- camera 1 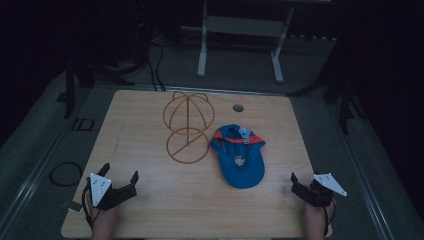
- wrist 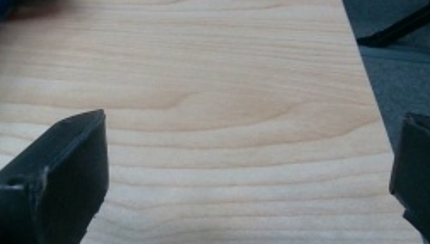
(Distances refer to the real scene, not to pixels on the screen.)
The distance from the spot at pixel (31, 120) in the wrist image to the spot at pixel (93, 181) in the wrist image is ten centimetres.
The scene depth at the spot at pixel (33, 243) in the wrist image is six centimetres.
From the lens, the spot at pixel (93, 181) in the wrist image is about nine centimetres away.
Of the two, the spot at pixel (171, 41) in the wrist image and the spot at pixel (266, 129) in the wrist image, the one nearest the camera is the spot at pixel (266, 129) in the wrist image.
